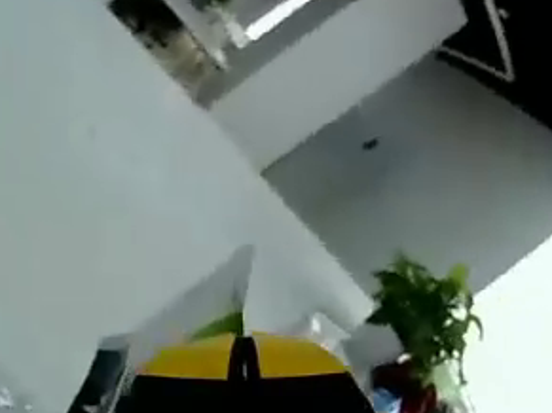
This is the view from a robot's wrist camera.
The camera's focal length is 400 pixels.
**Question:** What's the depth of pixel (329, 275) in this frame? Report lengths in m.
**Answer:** Depth: 1.30 metres.

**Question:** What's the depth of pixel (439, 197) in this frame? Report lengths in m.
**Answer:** Depth: 2.81 metres.

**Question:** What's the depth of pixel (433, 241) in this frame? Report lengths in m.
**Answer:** Depth: 2.65 metres.

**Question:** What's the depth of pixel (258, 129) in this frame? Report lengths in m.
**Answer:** Depth: 2.93 metres.

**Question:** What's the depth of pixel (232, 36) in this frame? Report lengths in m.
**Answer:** Depth: 4.60 metres.

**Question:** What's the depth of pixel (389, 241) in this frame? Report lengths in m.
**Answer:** Depth: 2.83 metres.

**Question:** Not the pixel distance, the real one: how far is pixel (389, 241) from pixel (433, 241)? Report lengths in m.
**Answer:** I'd say 0.33 metres.

